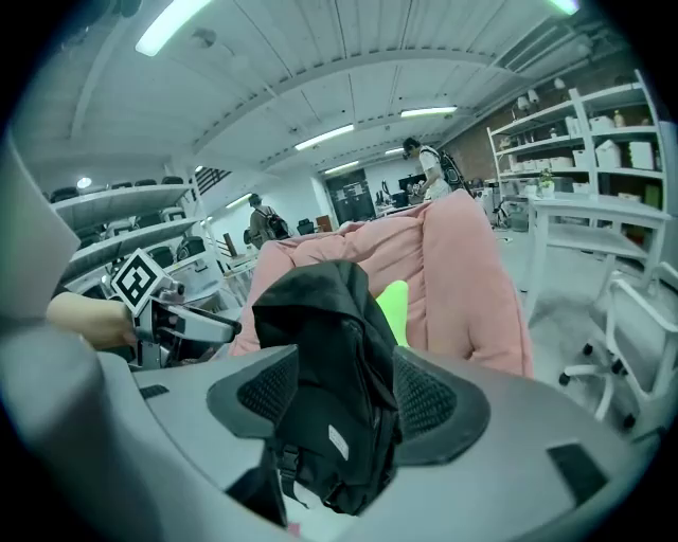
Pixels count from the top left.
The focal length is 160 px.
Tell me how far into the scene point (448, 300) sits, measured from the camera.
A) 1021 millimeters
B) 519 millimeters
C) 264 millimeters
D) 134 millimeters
C

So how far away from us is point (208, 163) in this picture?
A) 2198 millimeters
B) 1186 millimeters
A

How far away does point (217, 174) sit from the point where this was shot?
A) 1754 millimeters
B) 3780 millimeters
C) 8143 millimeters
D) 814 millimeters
B

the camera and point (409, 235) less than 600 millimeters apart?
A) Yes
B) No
A

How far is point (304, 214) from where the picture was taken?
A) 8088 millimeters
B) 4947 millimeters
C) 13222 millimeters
B

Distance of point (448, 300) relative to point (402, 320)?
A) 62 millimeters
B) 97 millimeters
B

